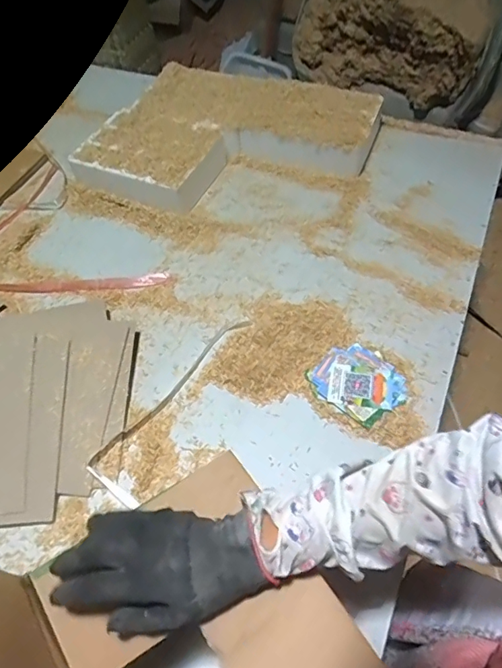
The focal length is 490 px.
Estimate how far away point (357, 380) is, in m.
0.658
